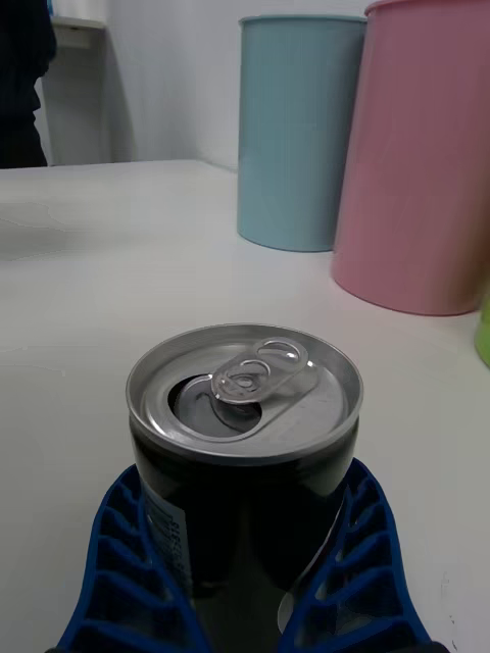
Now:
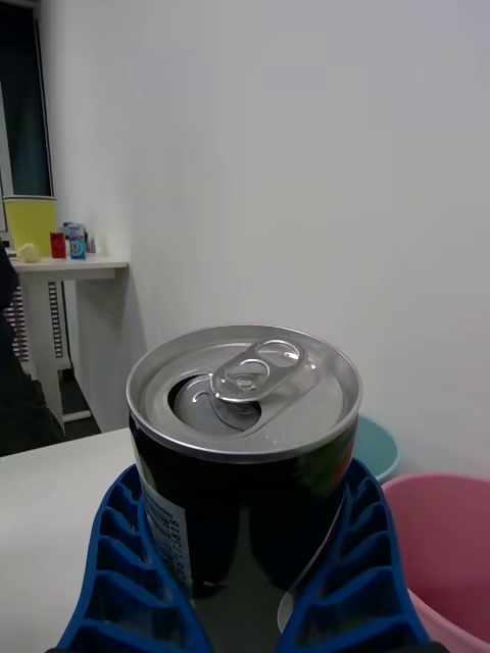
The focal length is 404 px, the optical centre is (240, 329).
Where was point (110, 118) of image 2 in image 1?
out of view
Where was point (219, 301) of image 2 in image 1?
[213, 14]
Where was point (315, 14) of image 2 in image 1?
out of view
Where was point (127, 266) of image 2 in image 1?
[103, 29]
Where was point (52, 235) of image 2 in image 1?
out of view
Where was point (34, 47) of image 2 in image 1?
out of view
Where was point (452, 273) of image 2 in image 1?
out of view
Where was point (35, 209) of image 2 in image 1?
out of view
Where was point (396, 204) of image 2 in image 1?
out of view
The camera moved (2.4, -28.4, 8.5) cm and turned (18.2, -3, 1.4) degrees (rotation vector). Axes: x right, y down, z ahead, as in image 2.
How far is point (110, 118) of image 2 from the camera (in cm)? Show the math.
Same point in image 1: out of view, so can't triangulate
Depth by eye ≈ 143.1 cm
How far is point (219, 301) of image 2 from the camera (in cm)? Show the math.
Same point in image 1: (213, 14)
Lens distortion: too large to triangulate
Depth by eye ≈ 84.6 cm
